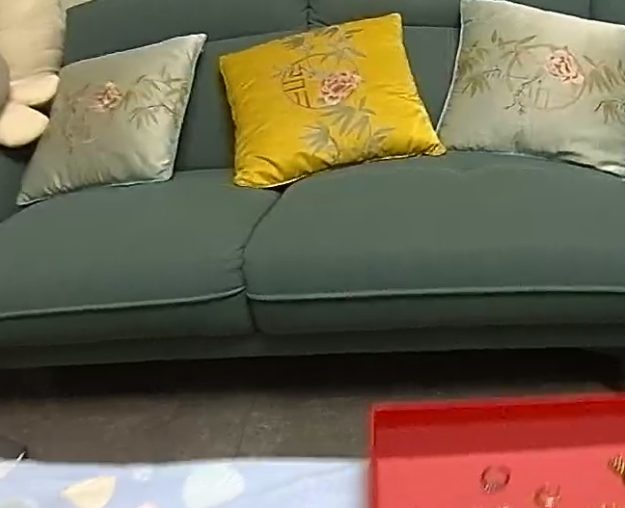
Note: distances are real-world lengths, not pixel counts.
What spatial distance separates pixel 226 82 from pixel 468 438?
112.3 centimetres

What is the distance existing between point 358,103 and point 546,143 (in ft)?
1.287

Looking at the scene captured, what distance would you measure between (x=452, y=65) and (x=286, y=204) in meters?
0.565

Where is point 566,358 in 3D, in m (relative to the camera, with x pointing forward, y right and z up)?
(1.178, 0.539, -0.212)

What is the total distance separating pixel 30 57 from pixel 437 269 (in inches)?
53.48

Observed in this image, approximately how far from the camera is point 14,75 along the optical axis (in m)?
1.509

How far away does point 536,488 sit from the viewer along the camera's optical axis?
1.218ft

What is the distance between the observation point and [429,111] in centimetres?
128.5

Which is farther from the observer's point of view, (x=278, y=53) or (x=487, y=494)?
(x=278, y=53)

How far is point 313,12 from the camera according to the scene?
57.69 inches

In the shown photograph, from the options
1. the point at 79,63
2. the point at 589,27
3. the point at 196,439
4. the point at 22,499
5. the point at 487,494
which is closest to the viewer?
the point at 487,494

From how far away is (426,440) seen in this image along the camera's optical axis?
1.342ft

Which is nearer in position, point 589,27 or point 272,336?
point 272,336

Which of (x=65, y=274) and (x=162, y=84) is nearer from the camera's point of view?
(x=65, y=274)

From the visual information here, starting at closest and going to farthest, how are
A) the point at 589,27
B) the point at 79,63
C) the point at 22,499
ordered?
the point at 22,499
the point at 589,27
the point at 79,63

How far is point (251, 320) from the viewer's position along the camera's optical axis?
961 mm

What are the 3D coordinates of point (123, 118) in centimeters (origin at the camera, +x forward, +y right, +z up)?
(128.0, -42.9, 31.7)

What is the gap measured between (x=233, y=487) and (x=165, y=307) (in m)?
0.573

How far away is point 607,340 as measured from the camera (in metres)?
0.907

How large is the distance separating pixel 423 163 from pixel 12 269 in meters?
0.807

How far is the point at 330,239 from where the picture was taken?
93.4 cm

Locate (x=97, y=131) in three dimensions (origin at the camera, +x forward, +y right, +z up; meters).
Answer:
(1.286, -0.492, 0.294)

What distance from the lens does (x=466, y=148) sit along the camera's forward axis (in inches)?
48.59
